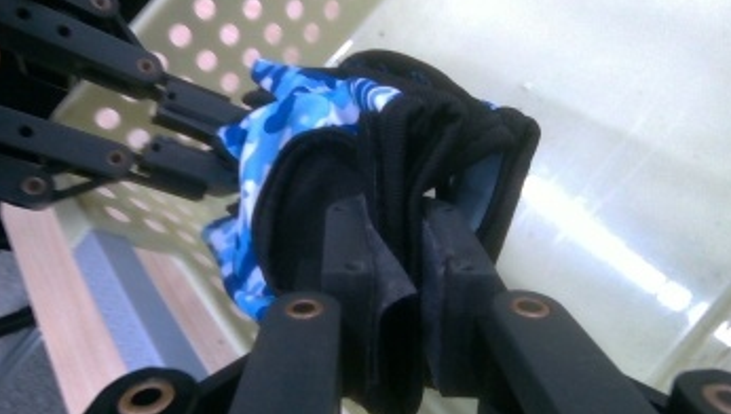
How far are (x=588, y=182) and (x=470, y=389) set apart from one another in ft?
0.38

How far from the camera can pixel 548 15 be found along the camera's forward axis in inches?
7.86

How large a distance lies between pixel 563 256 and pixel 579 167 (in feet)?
0.11

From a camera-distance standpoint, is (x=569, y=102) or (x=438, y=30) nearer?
(x=569, y=102)

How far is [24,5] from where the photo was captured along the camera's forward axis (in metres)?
0.12

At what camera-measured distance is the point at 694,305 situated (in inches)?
5.55

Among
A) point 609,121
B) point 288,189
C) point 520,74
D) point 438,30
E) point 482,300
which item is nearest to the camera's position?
point 482,300

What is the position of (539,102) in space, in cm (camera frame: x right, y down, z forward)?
(6.9, -4.2, 18.6)

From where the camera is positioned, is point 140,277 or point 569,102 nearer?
point 140,277

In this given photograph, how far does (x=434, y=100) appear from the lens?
0.320ft

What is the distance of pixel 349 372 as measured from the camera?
0.256ft

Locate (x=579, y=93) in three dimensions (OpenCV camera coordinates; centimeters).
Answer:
(8.3, -4.4, 18.1)

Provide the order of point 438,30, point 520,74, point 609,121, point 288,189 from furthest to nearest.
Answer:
point 438,30 > point 520,74 > point 609,121 > point 288,189

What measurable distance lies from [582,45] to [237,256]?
0.520 ft

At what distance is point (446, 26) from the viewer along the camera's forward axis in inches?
8.61

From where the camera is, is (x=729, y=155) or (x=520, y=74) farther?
(x=520, y=74)

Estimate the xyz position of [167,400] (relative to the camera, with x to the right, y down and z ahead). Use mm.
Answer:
(-24, 24, 55)

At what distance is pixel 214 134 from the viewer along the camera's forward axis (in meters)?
0.15

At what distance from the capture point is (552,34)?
0.640ft

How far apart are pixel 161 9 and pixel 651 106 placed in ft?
0.61

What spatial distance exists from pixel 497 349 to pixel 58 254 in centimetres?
29.3

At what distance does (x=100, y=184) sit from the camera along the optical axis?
0.450 ft

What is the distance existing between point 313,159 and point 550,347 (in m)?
0.07
